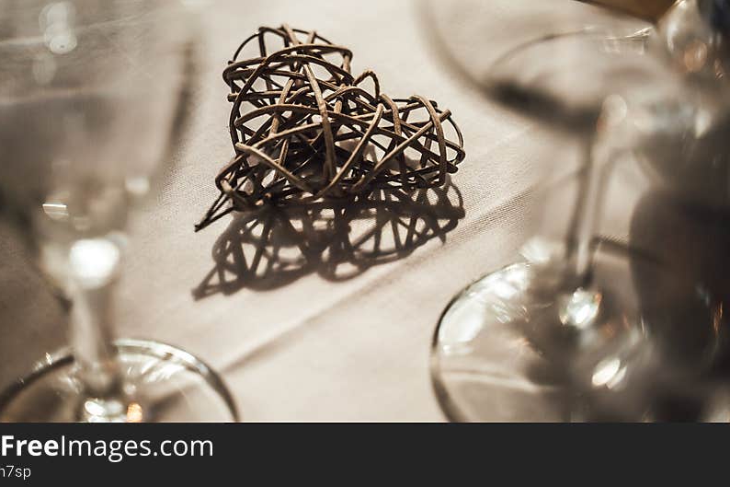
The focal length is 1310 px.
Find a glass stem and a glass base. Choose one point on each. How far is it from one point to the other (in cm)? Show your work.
Glass stem: pixel (587, 214), depth ≈ 34.9 cm
Glass base: pixel (558, 347), depth ≈ 32.0 cm
Offset in the image plane ≈ 3.4 cm
Depth offset = 34.9 − 32.0 = 2.9 cm
Distance = √(offset in the image plane² + depth offset²) = √(3.4² + 2.9²) = 4.5 cm
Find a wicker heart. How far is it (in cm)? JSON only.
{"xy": [323, 128], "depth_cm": 34.2}
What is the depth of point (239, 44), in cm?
41.2
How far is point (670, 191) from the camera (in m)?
0.359
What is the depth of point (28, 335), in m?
0.323
